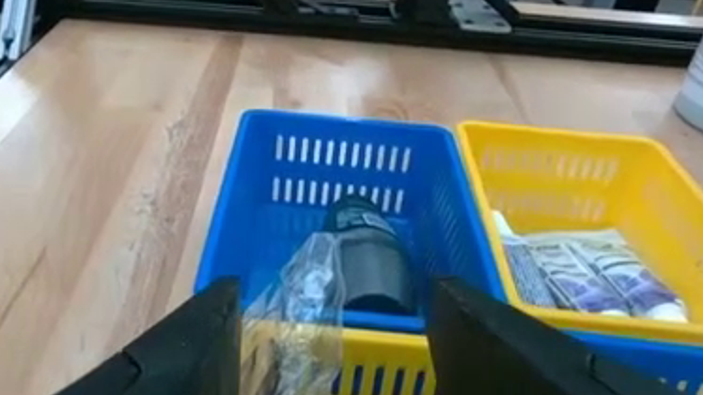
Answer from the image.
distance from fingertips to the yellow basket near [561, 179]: 27.8 centimetres
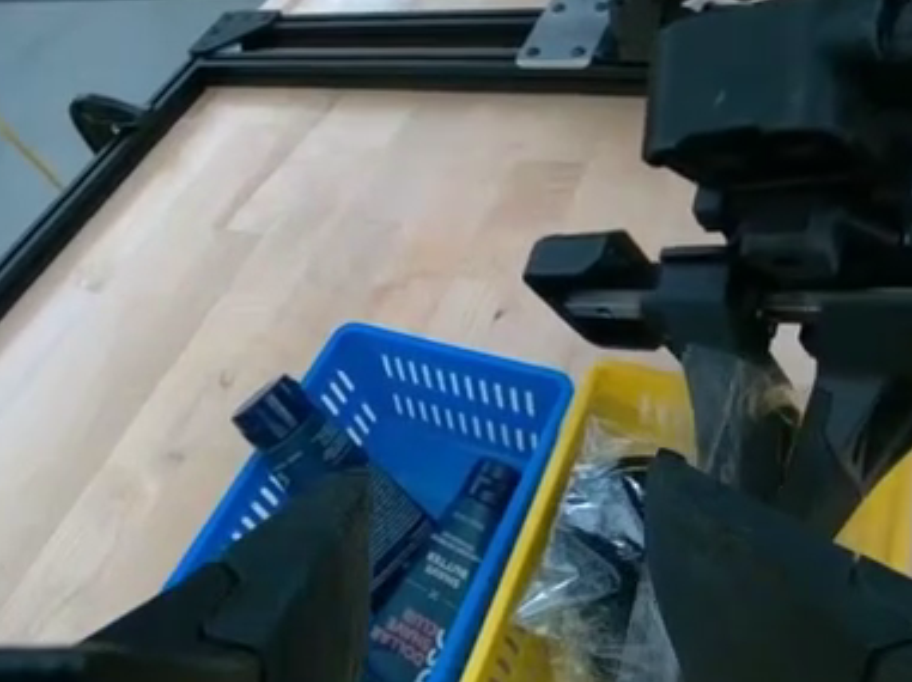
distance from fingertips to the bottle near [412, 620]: 20.8 centimetres
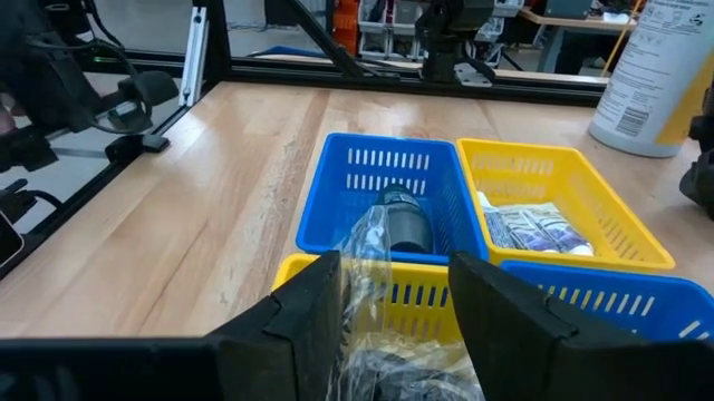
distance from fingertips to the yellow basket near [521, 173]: 27.2 centimetres
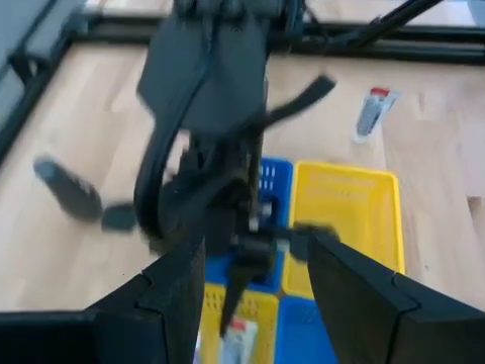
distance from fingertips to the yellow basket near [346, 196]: 31.8 centimetres
